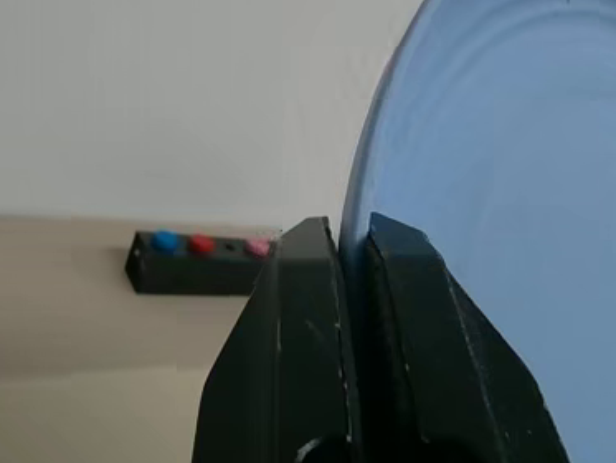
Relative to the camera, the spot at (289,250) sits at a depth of 8.0 centimeters.
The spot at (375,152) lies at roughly 9.0 centimeters from the camera.
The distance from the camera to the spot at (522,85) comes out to 13.6 centimeters.
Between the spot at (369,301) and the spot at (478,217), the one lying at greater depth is the spot at (478,217).
